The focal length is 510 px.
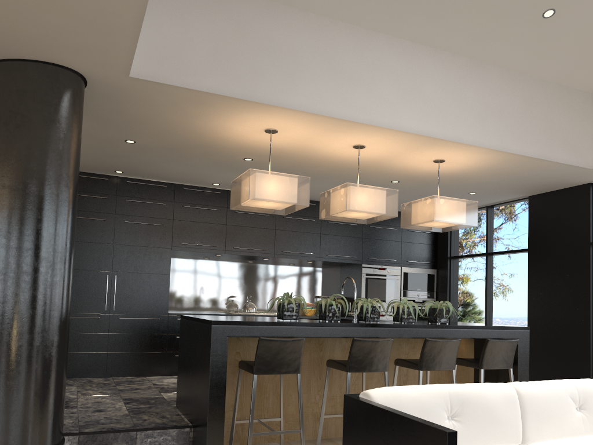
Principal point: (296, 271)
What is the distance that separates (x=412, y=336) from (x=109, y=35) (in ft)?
10.4

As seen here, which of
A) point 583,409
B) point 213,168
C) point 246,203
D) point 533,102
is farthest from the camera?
point 213,168

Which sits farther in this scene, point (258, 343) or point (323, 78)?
point (323, 78)

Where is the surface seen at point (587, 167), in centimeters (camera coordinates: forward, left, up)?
(536, -305, 109)

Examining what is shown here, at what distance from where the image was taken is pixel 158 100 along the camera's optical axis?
3.95 metres

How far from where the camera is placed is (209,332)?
373cm

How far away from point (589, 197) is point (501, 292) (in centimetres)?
179

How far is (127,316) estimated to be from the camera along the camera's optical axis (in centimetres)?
640

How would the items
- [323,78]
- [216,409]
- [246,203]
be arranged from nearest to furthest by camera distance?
1. [216,409]
2. [323,78]
3. [246,203]

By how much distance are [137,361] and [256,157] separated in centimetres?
300

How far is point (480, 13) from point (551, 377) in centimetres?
430

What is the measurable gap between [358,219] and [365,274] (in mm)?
2736

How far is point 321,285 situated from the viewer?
828 cm

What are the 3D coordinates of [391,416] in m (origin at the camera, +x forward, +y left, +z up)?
(2.27, -0.42, -0.65)

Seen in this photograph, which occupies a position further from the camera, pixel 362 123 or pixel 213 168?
pixel 213 168

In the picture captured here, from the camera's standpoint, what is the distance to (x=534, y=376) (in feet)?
21.4

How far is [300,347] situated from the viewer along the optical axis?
3.85 m

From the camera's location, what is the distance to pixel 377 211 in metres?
4.63

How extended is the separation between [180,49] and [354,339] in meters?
2.51

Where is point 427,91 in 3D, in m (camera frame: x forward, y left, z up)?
(4.56, -1.17, 1.60)

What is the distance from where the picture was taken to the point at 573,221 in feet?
20.1

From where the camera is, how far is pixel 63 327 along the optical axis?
3428 mm

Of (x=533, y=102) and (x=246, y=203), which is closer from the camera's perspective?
(x=246, y=203)
